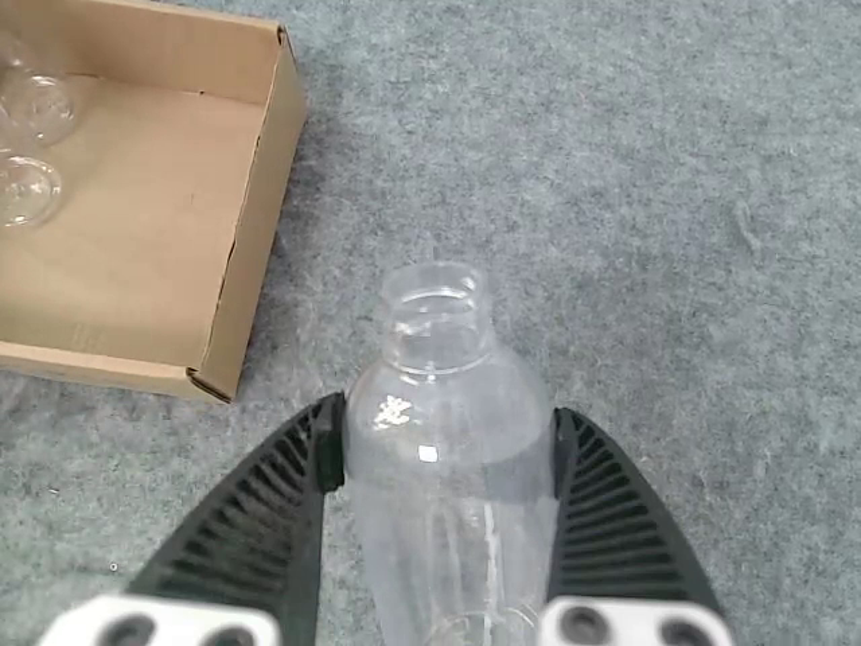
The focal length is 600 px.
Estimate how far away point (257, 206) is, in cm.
25.7
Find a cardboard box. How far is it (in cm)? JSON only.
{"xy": [129, 292], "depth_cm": 27.6}
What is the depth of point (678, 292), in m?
0.29
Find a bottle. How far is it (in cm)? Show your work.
Pixel: (450, 438)
Endpoints: (346, 459), (551, 451)
Size in the image = sqrt((551 - 346)**2 + (459 - 451)**2) = 205 px
True size ~ 4.6 cm
Depth = focal length * true size / size in the image = 600 * 4.6 / 205 = 13.5 cm
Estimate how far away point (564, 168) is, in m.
0.31
